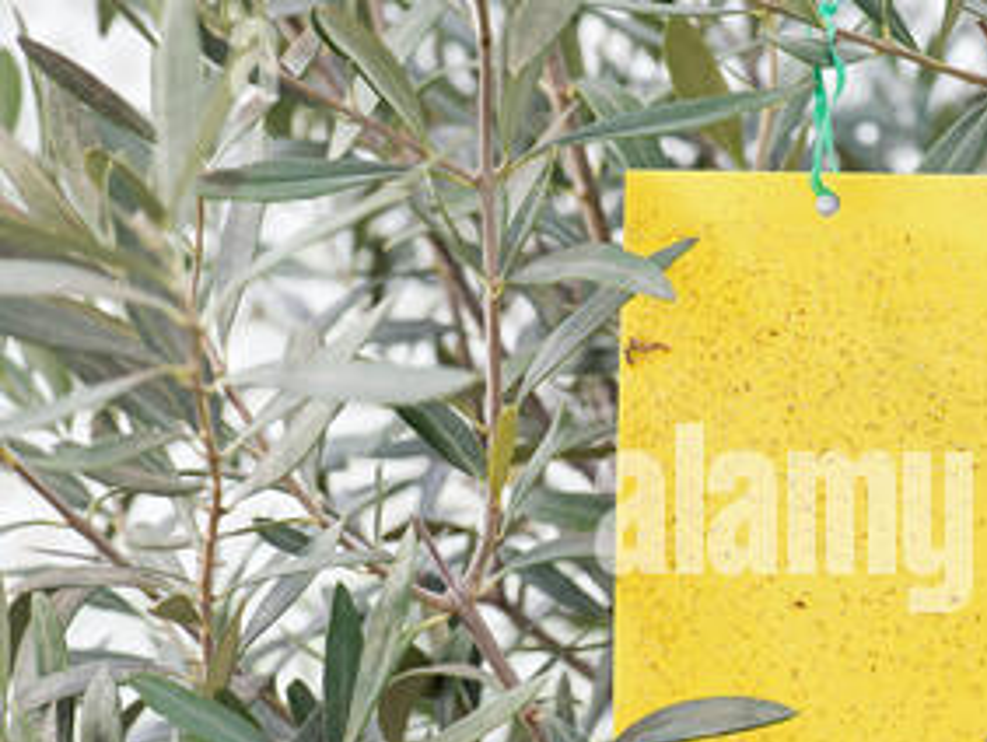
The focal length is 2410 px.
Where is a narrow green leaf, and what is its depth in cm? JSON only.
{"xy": [680, 117], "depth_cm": 58.5}
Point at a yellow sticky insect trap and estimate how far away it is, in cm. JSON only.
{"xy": [827, 593], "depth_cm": 62.2}
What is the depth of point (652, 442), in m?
0.623
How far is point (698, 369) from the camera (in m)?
0.623
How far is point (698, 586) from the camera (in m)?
0.624
